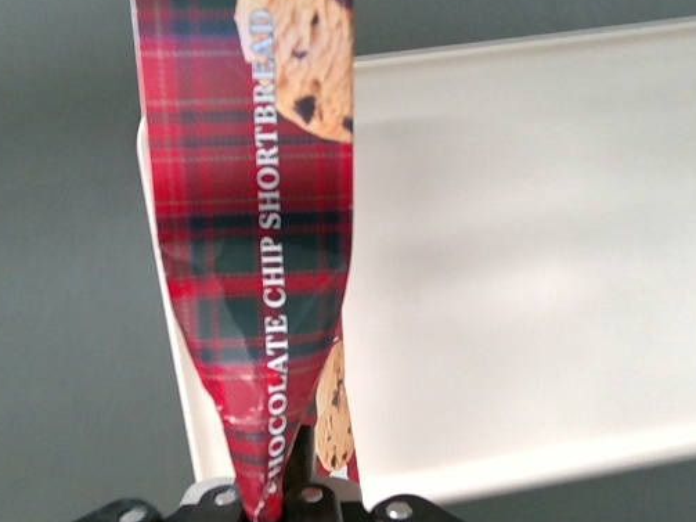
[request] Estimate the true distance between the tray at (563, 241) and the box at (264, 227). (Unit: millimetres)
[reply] approx. 293 millimeters
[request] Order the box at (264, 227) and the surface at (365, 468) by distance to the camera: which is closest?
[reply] the box at (264, 227)
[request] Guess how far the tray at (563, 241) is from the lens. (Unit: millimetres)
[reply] approx. 351 millimeters
